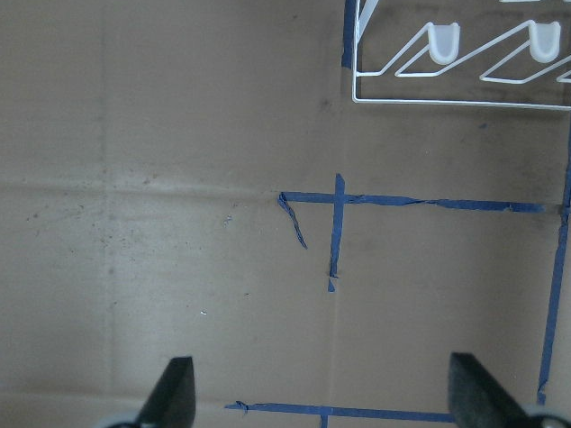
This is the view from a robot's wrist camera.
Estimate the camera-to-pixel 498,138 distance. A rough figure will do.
431 mm

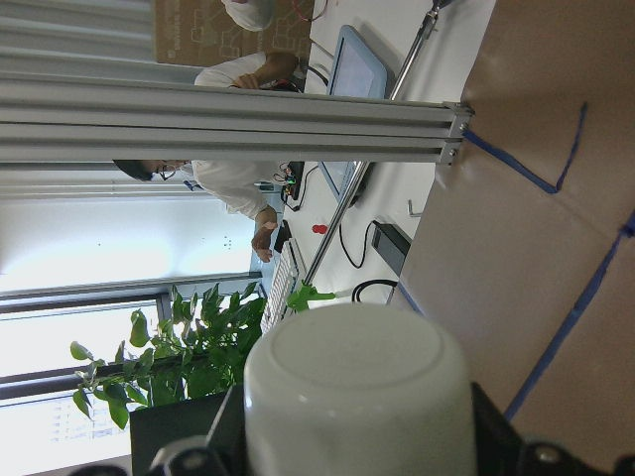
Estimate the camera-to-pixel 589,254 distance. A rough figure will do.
396 mm

